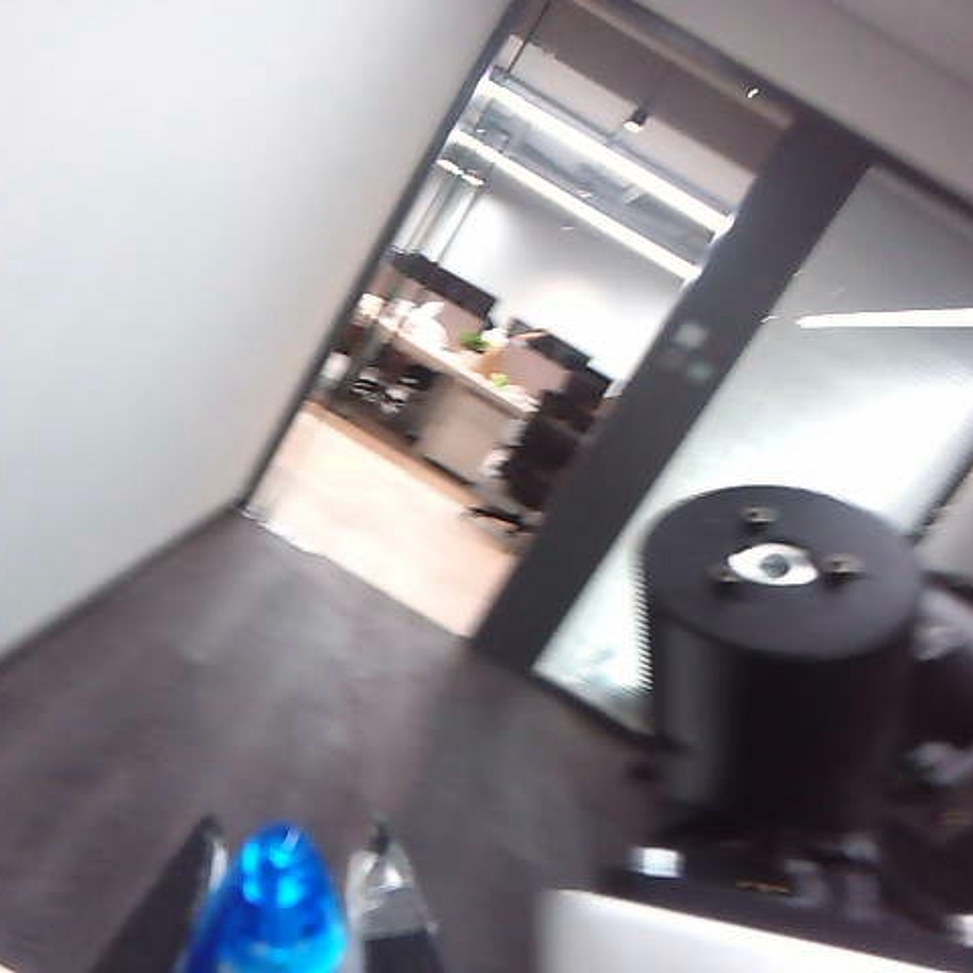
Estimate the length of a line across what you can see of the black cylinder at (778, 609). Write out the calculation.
Physical span: about 8.7 cm
Edge pixels: (761, 826), (788, 487)
Span in pixels = sqrt((788 - 761)^2 + (826 - 487)^2) = 340 px
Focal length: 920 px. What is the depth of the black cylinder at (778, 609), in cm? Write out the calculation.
Distance = focal length * physical span / span in pixels = 920 * 8.7 / 340 = 23.5 cm
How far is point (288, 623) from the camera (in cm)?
293.8
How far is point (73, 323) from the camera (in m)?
1.46
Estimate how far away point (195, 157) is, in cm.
154.2
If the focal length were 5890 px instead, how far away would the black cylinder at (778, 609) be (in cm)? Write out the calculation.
Distance = focal length * physical span / span in pixels = 5890 * 8.7 / 340 = 150.7 cm
